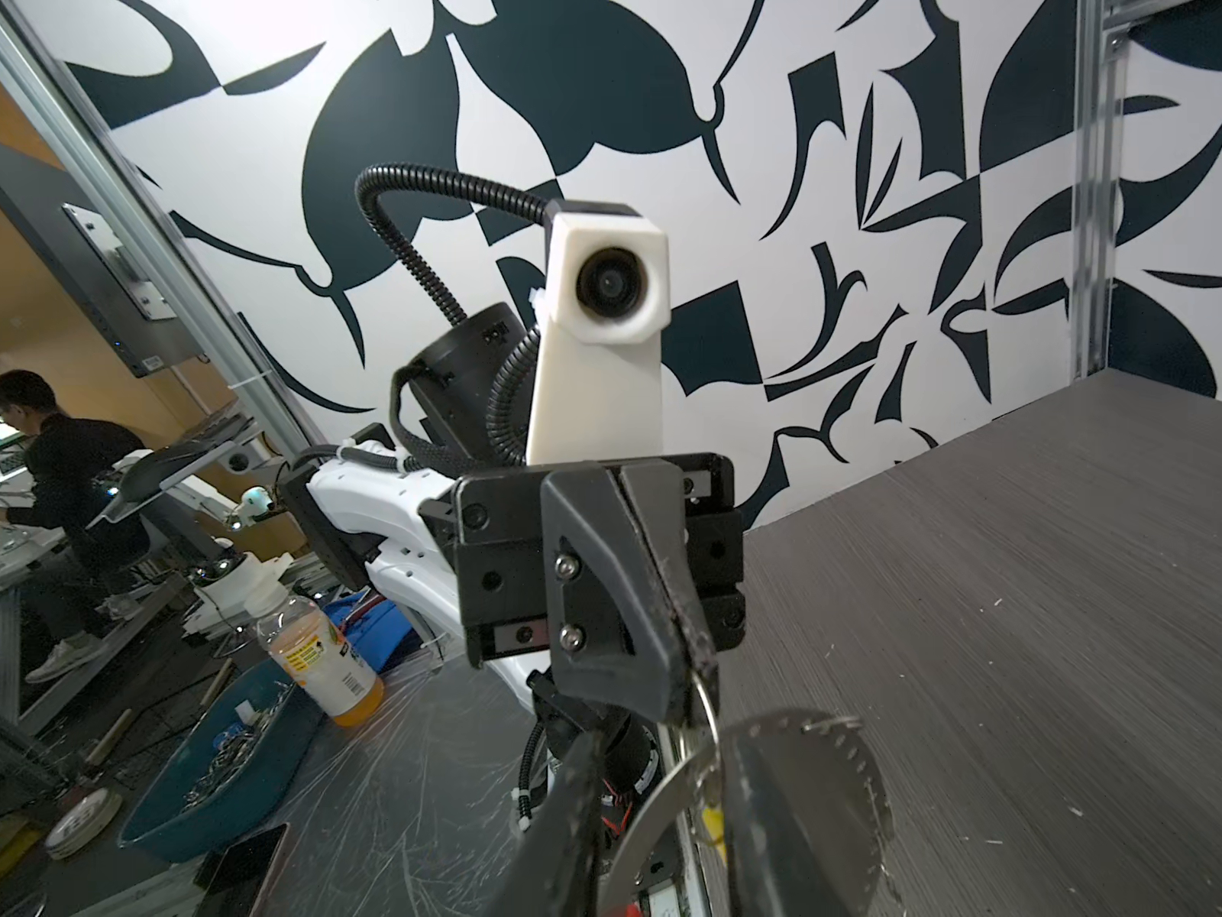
The maximum extent of the bottle is roughly 6.7in.
Along the camera's viewing axis, the bottle is 23.9in out.
